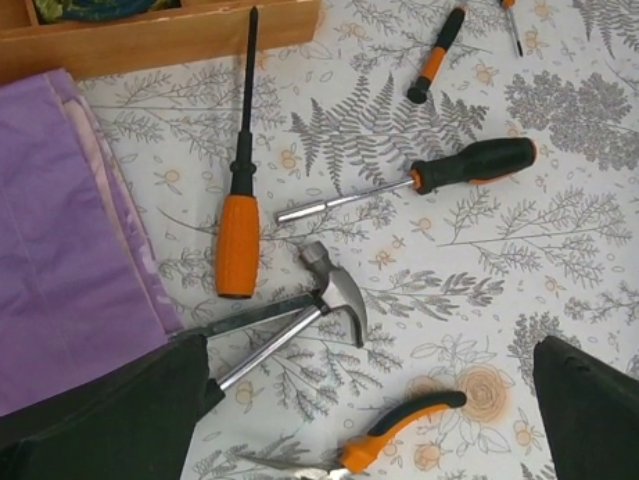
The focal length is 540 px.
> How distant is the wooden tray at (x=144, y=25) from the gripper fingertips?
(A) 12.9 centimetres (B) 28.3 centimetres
B
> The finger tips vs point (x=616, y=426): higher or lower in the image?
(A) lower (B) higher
B
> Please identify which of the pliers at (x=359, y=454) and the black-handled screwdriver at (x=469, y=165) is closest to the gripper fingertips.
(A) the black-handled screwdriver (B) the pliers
B
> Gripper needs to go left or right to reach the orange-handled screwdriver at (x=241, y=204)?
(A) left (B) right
A
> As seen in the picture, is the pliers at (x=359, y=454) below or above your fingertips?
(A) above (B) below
B
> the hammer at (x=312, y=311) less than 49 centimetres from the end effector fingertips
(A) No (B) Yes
B
